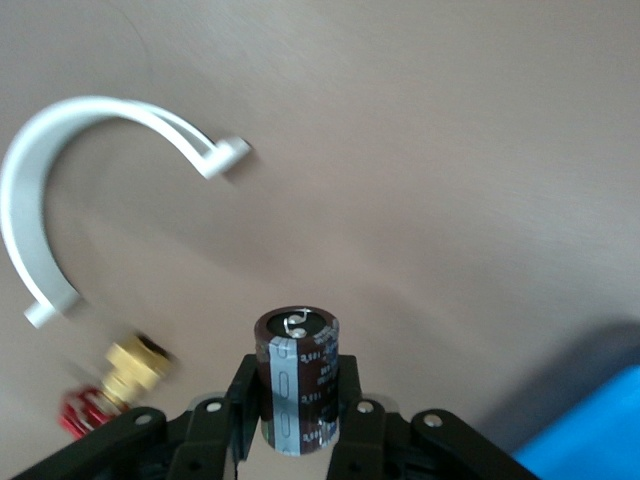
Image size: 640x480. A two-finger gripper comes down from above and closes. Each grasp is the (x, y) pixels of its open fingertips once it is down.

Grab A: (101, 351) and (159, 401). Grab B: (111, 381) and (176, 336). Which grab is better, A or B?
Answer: A

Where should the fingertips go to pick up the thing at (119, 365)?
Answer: [[97, 350], [158, 405]]

